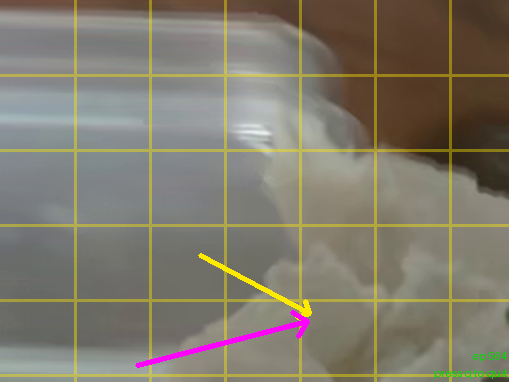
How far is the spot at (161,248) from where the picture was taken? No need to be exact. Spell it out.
thirty-four centimetres
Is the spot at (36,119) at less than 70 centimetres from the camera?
yes
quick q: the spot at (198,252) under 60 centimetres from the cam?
yes
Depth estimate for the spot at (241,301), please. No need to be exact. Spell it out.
thirty-three centimetres
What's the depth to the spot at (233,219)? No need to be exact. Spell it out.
thirty-four centimetres
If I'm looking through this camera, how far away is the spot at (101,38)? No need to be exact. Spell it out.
thirty-eight centimetres
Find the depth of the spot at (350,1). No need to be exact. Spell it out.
thirty-seven centimetres
